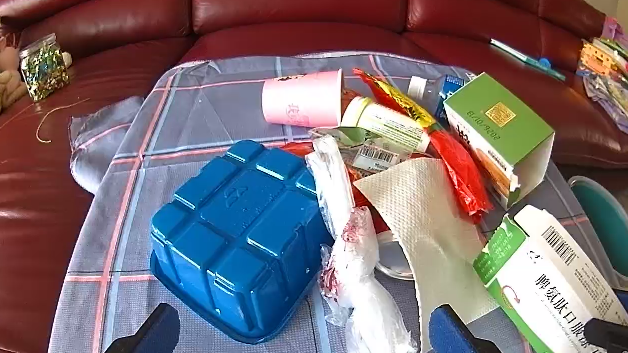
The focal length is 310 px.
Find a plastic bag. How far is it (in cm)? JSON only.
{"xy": [380, 348], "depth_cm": 16.1}
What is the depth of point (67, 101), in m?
0.457
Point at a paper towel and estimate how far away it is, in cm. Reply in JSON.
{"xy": [413, 194], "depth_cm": 19.9}
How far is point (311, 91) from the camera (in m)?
0.306
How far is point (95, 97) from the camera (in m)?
0.467
